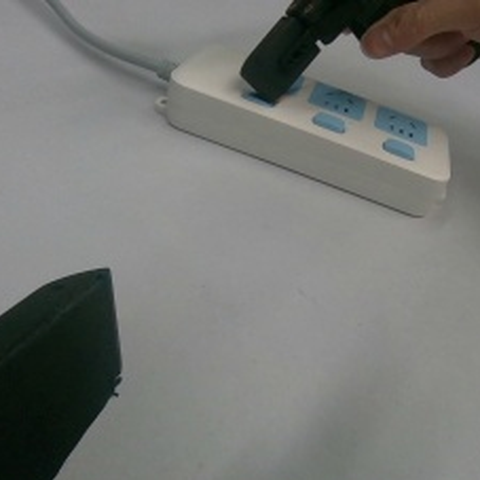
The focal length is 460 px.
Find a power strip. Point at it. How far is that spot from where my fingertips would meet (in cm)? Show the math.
Where the fingertips would meet: pixel (339, 280), depth ≈ 11.2 cm
Power strip: pixel (326, 134), depth ≈ 25.0 cm
Forward = object depth - fingertip depth = 25.0 - 11.2 = 13.8 cm
Right of the fingertips ≈ 0.6 cm
Down from the fingertips ≈ -7.1 cm
Distance = √(forward² + right² + down²) = √(13.8² + 0.6² + (-7.1)²) = 15.5 cm
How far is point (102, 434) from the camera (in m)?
0.14
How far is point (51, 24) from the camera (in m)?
0.32
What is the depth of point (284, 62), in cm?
24.2
